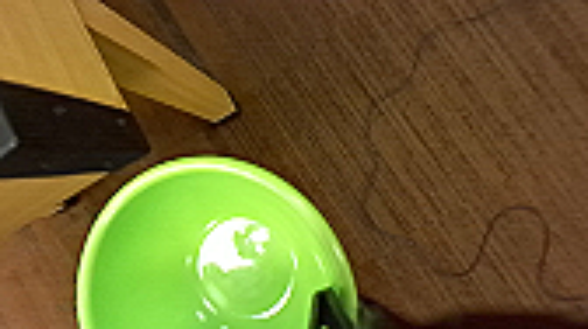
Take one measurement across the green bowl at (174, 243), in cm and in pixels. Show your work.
Actual span ≈ 14.7 cm
Edge pixels: (85, 243), (337, 243)
Span in the image = 337 - 85 = 252 px
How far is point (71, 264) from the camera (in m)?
1.097
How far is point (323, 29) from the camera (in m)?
0.909
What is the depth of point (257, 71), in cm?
95.4
